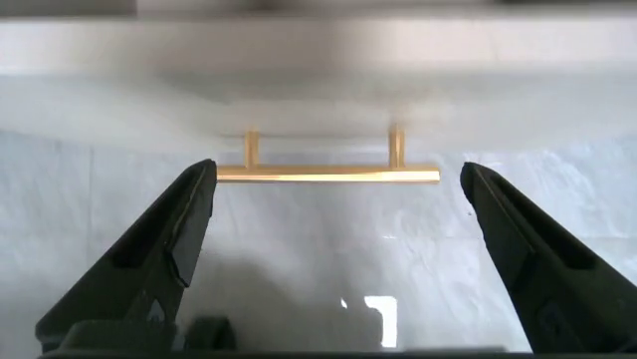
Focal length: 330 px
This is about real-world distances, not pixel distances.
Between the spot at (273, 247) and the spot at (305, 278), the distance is 0.040 m.
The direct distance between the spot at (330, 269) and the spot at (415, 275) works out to 0.075 m.
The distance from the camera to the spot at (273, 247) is 0.291 m.
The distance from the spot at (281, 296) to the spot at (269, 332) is 0.036 m.
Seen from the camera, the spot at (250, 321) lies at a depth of 0.294 m.
